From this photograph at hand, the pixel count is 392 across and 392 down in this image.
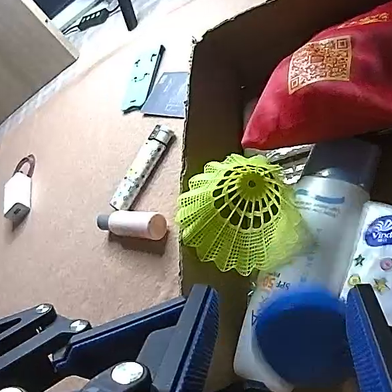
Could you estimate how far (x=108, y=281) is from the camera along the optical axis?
1.145ft

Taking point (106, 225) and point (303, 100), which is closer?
point (303, 100)

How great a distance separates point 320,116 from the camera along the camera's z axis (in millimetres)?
203

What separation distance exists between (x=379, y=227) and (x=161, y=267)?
18.2cm

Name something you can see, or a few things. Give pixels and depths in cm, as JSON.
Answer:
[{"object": "lighter", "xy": [142, 174], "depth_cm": 36.3}, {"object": "yellow shuttlecock", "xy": [238, 221], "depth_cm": 22.3}, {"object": "white sunscreen bottle", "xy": [324, 208], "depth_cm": 20.6}, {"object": "red pouch", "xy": [344, 75], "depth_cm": 19.1}]

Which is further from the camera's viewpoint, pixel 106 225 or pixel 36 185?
pixel 36 185

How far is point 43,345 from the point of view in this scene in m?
0.124

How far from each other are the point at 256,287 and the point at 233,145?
0.114 meters

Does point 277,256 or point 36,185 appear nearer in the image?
point 277,256

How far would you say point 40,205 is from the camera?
18.58 inches

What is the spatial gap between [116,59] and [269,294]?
401 mm

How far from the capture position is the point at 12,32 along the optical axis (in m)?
0.553

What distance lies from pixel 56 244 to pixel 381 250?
341 mm

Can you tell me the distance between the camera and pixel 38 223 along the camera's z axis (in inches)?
18.07

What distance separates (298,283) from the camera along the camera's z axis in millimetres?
195

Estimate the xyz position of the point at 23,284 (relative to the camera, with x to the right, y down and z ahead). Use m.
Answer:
(-0.203, 0.100, 0.435)

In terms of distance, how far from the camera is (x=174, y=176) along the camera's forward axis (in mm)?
348

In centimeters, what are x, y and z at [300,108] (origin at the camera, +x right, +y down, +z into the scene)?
(5.4, -4.7, 20.7)
